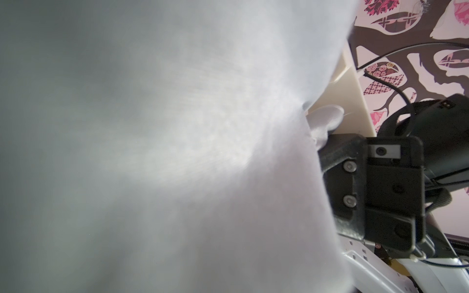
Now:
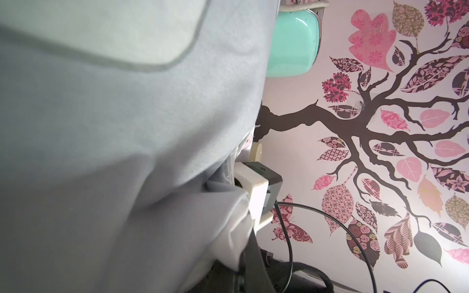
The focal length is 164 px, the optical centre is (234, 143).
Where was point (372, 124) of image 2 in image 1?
[439, 30]
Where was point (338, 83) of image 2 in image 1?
out of view
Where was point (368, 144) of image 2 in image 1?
[432, 59]
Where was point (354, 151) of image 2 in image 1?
[412, 73]
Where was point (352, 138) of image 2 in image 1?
[409, 56]
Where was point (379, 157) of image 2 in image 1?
[449, 73]
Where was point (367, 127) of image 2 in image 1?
[432, 35]
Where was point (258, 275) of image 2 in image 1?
moved
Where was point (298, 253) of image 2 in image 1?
hidden
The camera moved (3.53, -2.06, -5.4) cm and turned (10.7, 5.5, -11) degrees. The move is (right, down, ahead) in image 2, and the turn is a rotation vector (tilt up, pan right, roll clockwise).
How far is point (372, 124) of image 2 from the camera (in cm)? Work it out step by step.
In image 1: (439, 30)
Lens distortion: small, but non-square pixels can throw off triangulation
Depth by eye ≈ 48.7 cm
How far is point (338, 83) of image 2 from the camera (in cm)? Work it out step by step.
In image 1: out of view, so can't triangulate
Depth by eye ≈ 51.5 cm
